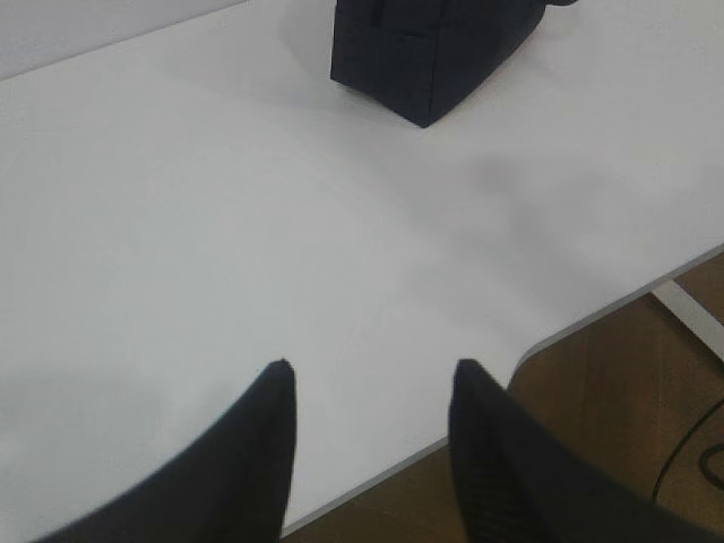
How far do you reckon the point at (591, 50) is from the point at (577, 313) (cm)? Around 30.2 cm, point to point.
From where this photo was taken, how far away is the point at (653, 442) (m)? It's roughly 0.890 m from the lens.
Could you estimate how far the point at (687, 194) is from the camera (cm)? About 40.9 cm from the camera.
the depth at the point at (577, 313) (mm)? Around 354 mm.
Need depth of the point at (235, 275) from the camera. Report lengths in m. It's 0.402 m away.
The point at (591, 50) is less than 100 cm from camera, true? Yes
